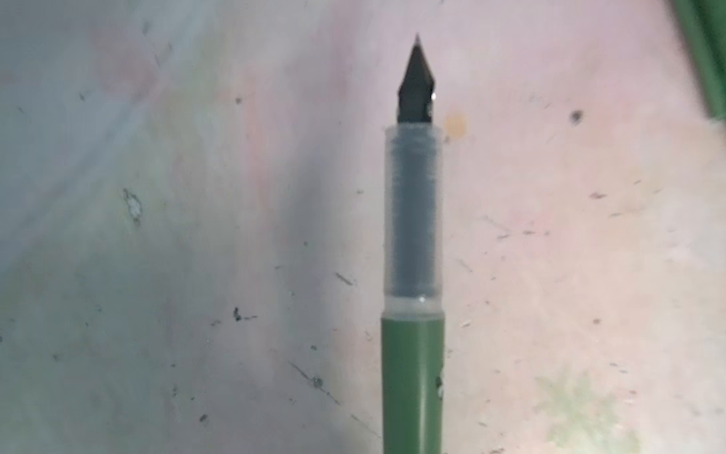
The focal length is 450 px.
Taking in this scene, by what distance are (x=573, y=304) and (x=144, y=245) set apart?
110mm

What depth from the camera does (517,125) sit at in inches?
4.62

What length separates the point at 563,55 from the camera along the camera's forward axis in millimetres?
119

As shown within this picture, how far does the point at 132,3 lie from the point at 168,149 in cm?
3.3

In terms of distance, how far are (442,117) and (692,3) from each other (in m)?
0.067

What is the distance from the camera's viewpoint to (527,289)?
112 millimetres

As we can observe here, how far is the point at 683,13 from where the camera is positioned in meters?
0.116

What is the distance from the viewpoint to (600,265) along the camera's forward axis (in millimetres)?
112

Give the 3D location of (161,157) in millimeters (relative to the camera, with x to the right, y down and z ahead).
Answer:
(-49, -14, 121)

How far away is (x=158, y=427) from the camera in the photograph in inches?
4.47

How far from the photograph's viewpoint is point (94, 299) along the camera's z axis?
0.118 metres

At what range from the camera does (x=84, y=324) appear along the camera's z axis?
117mm

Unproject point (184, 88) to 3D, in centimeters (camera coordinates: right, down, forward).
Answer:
(-4.2, -3.0, 12.2)

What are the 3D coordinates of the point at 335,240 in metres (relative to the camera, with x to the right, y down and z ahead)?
(-0.007, 0.004, 0.116)

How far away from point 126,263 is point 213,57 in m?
0.052

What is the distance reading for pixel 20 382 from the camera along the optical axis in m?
0.117

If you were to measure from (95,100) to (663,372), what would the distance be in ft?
0.520

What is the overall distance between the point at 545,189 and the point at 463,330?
0.040m
